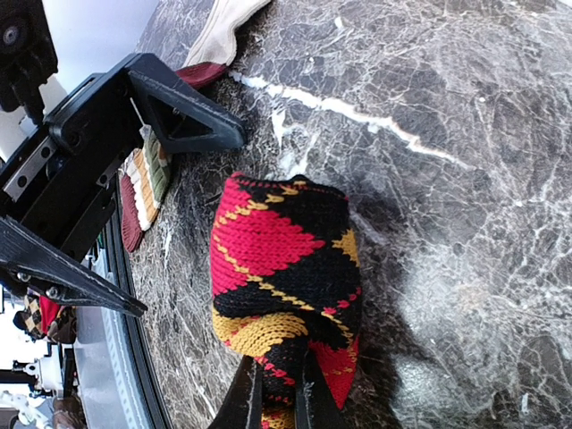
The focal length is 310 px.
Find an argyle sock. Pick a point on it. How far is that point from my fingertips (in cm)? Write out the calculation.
Where the fingertips would meet: pixel (278, 369), depth ≈ 9.4 cm
Argyle sock: pixel (284, 263), depth ≈ 7.4 cm
Ahead = object depth − fingertip depth = 7.4 − 9.4 = -2.0 cm
Right of the fingertips ≈ 0.1 cm
Down from the fingertips ≈ -4.0 cm
Distance = √(ahead² + right² + down²) = √((-2.0)² + 0.1² + (-4.0)²) = 4.5 cm
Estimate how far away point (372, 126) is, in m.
0.102
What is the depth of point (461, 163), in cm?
7.8
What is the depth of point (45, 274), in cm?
9.3
